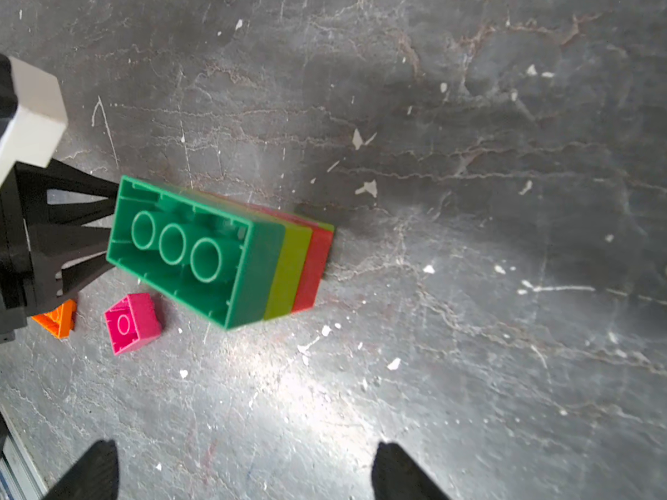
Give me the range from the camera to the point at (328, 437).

204mm, roughly.

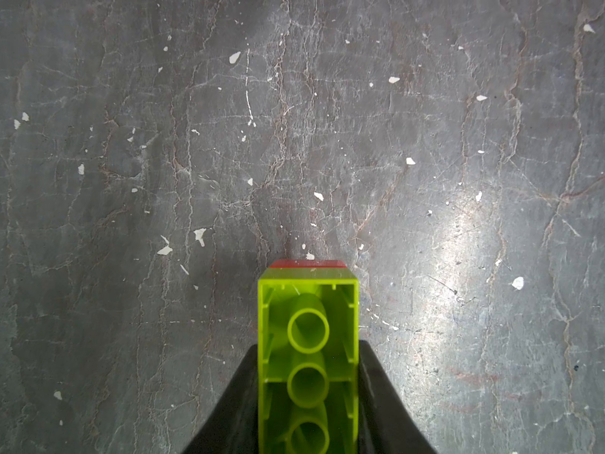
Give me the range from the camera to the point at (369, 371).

70mm, roughly.

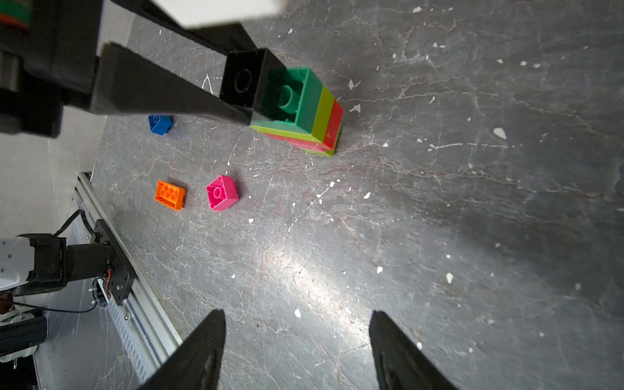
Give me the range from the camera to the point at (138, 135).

439mm, roughly.

